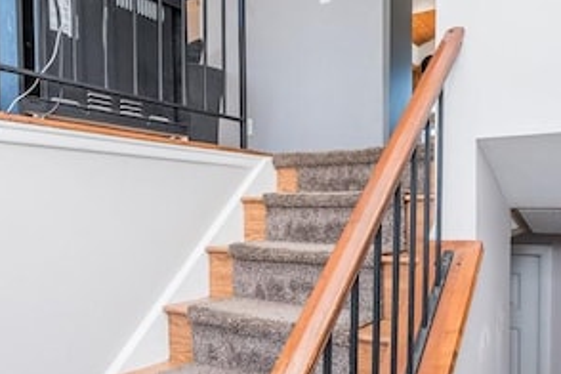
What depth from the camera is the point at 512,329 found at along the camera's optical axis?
10.7ft

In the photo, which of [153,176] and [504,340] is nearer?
[153,176]

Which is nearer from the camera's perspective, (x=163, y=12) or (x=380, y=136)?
(x=163, y=12)

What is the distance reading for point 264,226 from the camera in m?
2.29

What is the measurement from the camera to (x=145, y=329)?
6.08ft

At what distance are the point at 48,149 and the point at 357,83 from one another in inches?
83.7

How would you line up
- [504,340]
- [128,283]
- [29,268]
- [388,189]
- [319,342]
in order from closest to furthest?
1. [319,342]
2. [388,189]
3. [29,268]
4. [128,283]
5. [504,340]

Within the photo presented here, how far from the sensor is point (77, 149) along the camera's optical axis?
1.66 meters

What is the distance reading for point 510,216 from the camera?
2.46m

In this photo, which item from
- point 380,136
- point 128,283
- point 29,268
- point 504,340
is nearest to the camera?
point 29,268

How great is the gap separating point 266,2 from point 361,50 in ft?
2.51

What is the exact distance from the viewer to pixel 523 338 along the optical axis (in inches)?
127

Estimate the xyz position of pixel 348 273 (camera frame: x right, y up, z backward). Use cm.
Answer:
(12, -15, -97)

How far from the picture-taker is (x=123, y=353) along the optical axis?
1.77 m

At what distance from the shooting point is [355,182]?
7.52ft

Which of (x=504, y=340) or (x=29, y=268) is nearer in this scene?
(x=29, y=268)

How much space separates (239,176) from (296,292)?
61 centimetres

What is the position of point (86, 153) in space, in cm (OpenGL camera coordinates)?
(-59, 10, -169)

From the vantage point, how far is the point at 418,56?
7.72 m

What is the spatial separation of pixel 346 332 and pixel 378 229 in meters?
0.64

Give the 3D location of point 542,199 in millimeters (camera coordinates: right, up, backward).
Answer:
(1000, -53, -2194)

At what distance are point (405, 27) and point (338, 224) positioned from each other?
6.64ft

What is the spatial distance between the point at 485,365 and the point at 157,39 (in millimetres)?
1728
